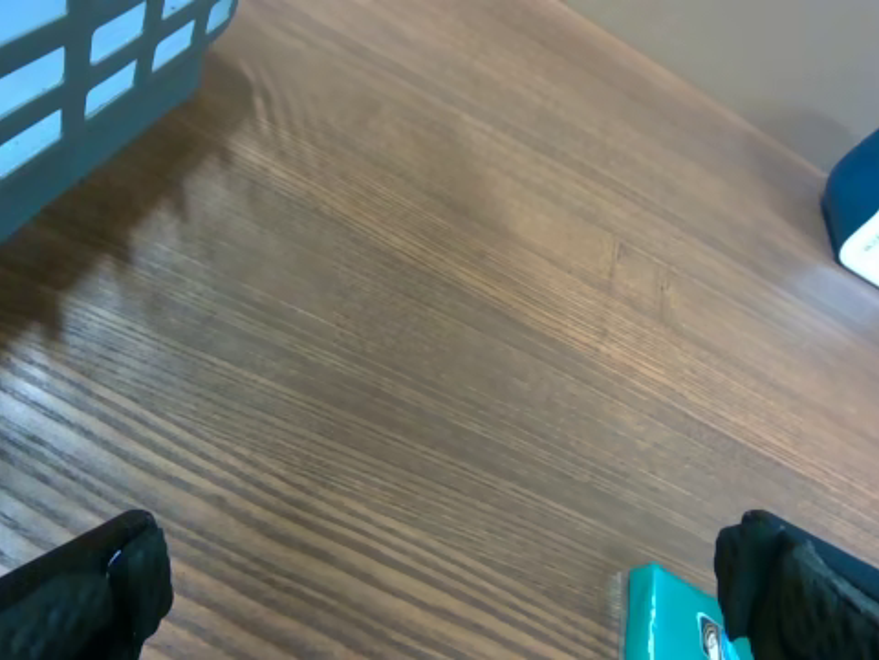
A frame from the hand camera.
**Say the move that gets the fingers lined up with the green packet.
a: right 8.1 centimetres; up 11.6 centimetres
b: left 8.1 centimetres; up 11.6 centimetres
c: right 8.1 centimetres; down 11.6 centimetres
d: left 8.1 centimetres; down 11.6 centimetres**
c

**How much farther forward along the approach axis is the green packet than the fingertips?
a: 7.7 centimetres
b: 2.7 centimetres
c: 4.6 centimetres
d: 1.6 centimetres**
a

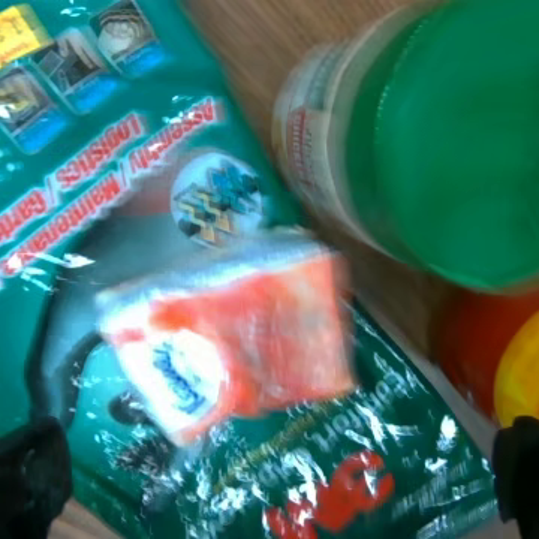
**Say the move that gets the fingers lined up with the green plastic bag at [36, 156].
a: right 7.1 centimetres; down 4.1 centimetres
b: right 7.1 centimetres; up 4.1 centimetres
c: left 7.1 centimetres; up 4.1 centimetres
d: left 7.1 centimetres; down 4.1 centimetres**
c

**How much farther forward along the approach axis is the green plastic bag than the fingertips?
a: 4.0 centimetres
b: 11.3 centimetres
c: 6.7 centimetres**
c

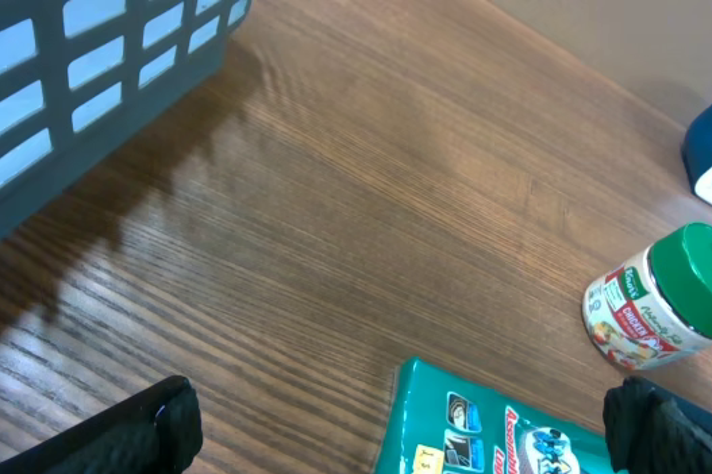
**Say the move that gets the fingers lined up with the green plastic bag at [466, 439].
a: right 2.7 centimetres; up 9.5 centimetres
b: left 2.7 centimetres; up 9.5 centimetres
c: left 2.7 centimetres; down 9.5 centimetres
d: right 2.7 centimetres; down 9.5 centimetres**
d

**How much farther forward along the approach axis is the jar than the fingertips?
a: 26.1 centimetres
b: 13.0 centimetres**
b

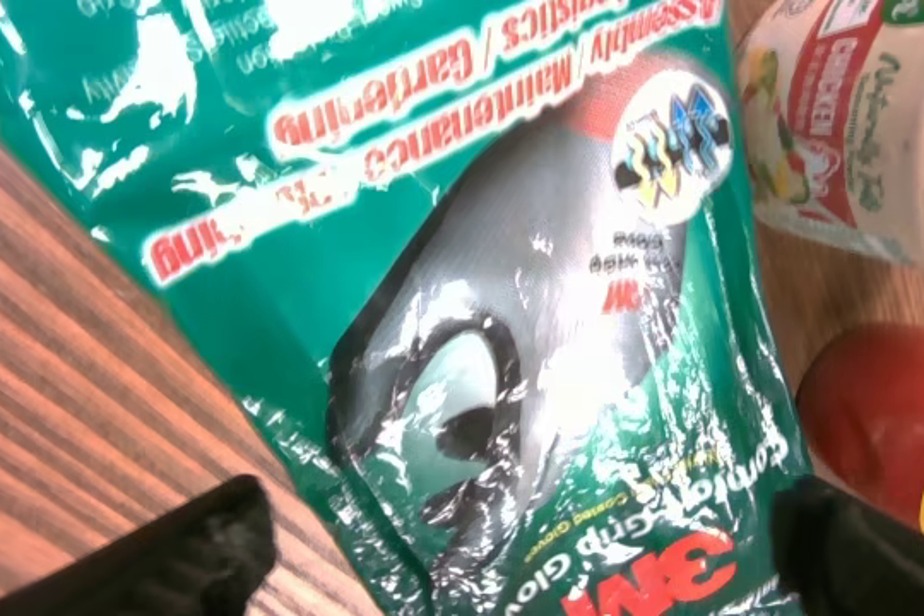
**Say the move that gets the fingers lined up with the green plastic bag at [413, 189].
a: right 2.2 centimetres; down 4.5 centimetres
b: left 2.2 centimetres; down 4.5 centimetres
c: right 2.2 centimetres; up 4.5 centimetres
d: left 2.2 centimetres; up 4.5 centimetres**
d

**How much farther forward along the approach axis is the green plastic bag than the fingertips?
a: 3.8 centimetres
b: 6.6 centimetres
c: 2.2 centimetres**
a

